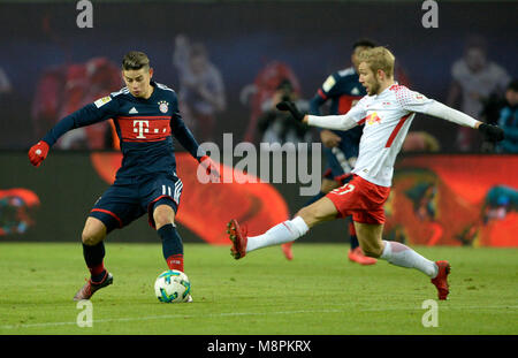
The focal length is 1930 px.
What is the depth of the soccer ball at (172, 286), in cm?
1466.4
